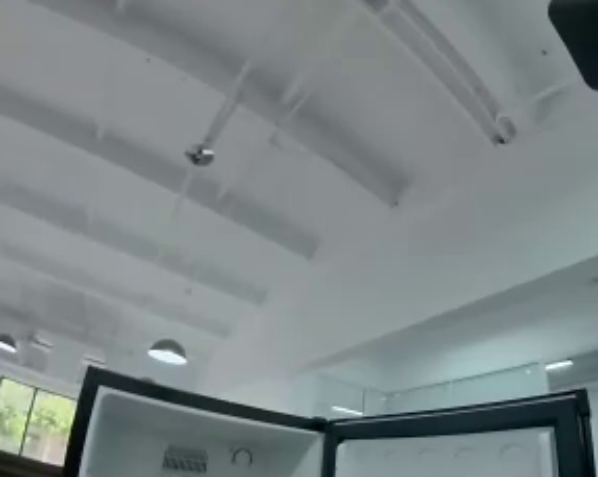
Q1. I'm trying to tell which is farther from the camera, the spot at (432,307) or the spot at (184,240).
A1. The spot at (184,240)

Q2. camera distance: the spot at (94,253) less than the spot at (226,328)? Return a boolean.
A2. True

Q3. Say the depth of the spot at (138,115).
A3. Roughly 3.39 meters

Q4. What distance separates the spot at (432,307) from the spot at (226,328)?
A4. Roughly 4.47 meters

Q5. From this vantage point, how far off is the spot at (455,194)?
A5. Roughly 2.98 meters

